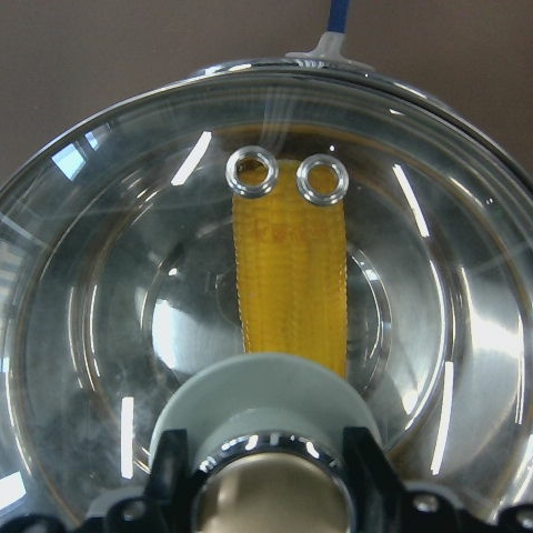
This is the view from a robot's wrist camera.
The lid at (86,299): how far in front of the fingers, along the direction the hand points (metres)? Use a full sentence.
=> Counting only the direction the gripper points, the lid at (86,299) is ahead of the jaw tips by 0.102 m.
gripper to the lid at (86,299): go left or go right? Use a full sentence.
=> Relative to the end effector, the lid at (86,299) falls on the left.
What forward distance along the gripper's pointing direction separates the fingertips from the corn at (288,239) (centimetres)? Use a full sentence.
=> Along where the gripper points, the separation between its tips and the corn at (288,239) is 6.4 cm.
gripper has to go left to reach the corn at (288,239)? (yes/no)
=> No.
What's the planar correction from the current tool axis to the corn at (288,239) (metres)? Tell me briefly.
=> You'd move 0.014 m to the right and 0.065 m up.
